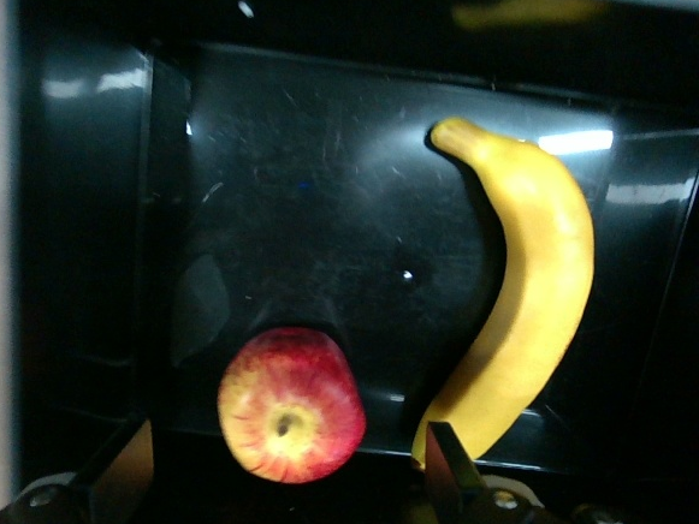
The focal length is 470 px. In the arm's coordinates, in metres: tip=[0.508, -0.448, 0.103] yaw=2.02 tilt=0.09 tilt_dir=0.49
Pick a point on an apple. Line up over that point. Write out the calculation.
Apple: pixel (291, 415)
Going straight down, the gripper lands at: (294, 395)
Gap right in the image ~ -0.001 m
Gap up in the image ~ -0.009 m
Image right, in the arm's axes = (cos(yaw), sin(yaw)) = (cos(2.02), sin(2.02)) = (-0.434, 0.901)
Image up, in the arm's axes = (-sin(yaw), cos(yaw)) = (-0.901, -0.434)
Move = gap right * image right + gap up * image up = -0.001 * (-0.434, 0.901) + (-0.009) * (-0.901, -0.434) = (0.009, 0.003) m
New position = tip + move = (0.508, -0.448) + (0.009, 0.003) = (0.517, -0.445) m
Distance to move = sqrt(0.009**2 + 0.003**2) = 0.009 m
Lined up to begin with (within 0.02 m)? 0.009 < 0.02, so yes
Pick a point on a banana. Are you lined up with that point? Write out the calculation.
Banana: pixel (519, 349)
Going straight down, the gripper lands at: (294, 395)
Gap right in the image ~ 0.109 m
Gap up in the image ~ 0.011 m
Image right, in the arm's axes = (cos(yaw), sin(yaw)) = (cos(2.02), sin(2.02)) = (-0.434, 0.901)
Image up, in the arm's axes = (-sin(yaw), cos(yaw)) = (-0.901, -0.434)
Move = gap right * image right + gap up * image up = 0.109 * (-0.434, 0.901) + 0.011 * (-0.901, -0.434) = (-0.057, 0.093) m
New position = tip + move = (0.508, -0.448) + (-0.057, 0.093) = (0.451, -0.355) m
Distance to move = sqrt((-0.057)**2 + 0.093**2) = 0.109 m
Lined up (within 0.02 m)? 0.109 >= 0.02, so no
